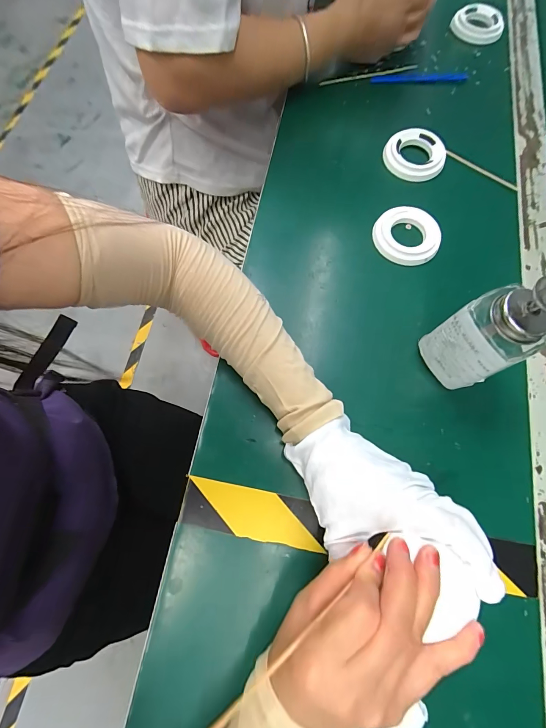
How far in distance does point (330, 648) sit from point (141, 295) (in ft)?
0.827

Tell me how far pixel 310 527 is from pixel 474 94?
1.948ft

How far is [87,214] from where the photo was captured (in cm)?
21.0

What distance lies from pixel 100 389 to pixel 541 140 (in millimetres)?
697

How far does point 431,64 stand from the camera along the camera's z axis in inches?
18.05

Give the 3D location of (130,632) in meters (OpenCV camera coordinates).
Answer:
(-0.189, 0.357, 0.428)

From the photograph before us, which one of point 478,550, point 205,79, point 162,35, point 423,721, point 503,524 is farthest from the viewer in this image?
point 205,79

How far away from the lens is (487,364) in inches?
9.69

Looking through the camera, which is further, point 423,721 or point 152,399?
point 152,399

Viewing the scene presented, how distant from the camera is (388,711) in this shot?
0.163 m

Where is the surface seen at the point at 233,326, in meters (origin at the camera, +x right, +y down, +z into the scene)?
(-0.032, -0.031, 0.264)

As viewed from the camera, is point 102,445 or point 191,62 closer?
point 191,62

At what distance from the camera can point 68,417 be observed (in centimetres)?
38.9

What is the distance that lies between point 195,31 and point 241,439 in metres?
0.392

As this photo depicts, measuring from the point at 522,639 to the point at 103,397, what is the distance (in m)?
0.534

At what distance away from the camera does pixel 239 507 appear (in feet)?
0.905

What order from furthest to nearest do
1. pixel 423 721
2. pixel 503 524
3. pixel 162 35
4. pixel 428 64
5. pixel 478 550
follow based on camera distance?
pixel 428 64
pixel 162 35
pixel 503 524
pixel 423 721
pixel 478 550

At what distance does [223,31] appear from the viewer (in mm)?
311

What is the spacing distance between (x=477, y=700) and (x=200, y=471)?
0.263 metres

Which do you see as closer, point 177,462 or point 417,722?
point 417,722

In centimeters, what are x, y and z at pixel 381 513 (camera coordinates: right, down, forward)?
(7.2, 9.9, 21.3)

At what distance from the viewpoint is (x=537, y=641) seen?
0.250 metres

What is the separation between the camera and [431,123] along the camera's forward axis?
44.6 cm
